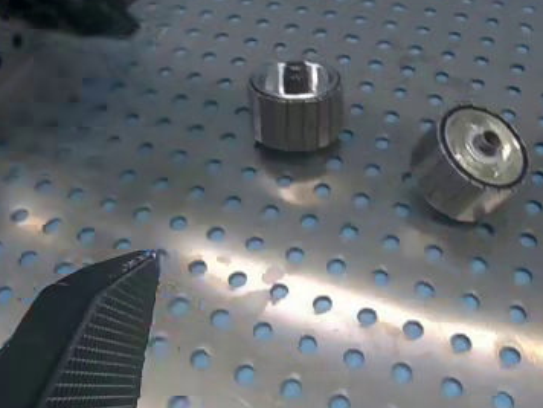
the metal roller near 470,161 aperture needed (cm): 4.2
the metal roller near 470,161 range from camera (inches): 8.4
